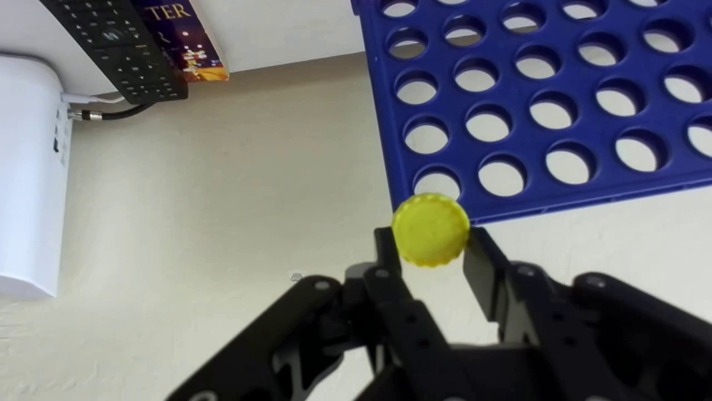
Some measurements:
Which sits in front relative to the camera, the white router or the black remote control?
the black remote control
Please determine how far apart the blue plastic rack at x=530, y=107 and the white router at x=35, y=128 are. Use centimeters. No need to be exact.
40 centimeters
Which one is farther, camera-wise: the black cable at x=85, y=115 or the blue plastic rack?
the black cable
